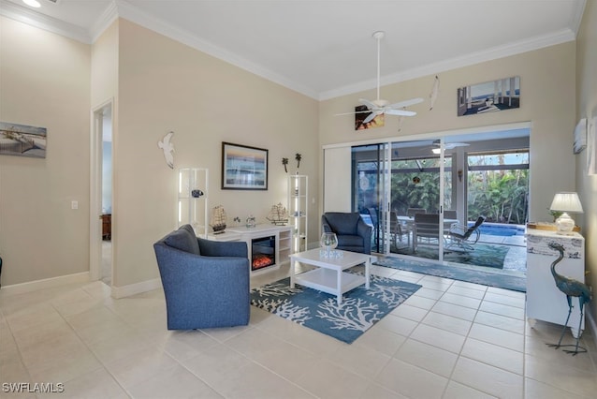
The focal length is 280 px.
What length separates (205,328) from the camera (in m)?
2.71

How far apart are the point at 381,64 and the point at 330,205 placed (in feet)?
10.4

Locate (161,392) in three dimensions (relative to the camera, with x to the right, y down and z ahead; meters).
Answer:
(-0.92, 1.30, 1.87)

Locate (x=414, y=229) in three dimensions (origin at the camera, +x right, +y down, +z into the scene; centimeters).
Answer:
(238, 60, 565)

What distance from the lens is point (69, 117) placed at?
400 centimetres

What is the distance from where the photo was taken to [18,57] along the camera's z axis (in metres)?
3.57

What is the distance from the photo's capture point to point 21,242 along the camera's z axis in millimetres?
3619

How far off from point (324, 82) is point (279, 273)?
13.6 ft

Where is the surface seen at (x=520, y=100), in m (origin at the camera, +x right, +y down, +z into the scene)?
(3.50, -1.55, 4.35)

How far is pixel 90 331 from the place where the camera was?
2698 millimetres

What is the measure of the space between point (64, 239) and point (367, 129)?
569 centimetres

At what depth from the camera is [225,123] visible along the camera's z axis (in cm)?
475

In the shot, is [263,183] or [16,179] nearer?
[16,179]

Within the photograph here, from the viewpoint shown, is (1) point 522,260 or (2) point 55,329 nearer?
(2) point 55,329

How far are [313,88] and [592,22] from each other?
451 centimetres

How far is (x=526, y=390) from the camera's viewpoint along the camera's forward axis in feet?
6.32

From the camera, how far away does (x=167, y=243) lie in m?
2.62

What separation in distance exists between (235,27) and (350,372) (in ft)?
14.5

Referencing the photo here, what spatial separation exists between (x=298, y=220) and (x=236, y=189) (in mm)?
1701

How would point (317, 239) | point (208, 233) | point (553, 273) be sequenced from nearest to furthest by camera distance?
1. point (553, 273)
2. point (208, 233)
3. point (317, 239)

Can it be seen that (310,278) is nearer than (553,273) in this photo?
No

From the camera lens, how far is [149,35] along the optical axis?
376 cm

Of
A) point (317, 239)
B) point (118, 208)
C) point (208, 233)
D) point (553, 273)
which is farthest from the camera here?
point (317, 239)
